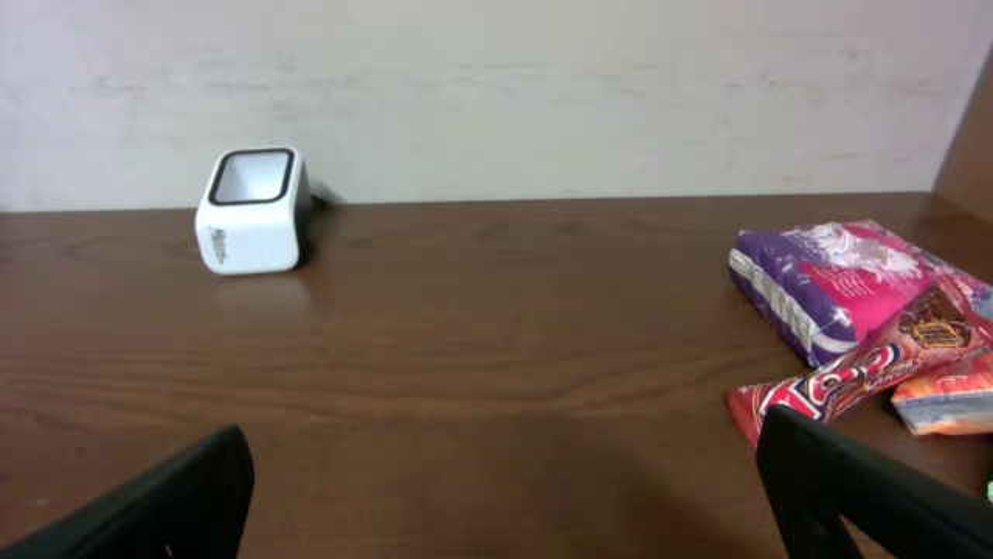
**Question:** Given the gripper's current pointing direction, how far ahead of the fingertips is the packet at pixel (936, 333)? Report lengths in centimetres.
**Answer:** 18.9cm

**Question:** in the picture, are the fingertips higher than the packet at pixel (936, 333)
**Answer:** no

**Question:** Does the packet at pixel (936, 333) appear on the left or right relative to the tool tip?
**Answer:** right

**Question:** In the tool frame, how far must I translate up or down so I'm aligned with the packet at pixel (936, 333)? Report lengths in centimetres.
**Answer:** down by 8.4cm

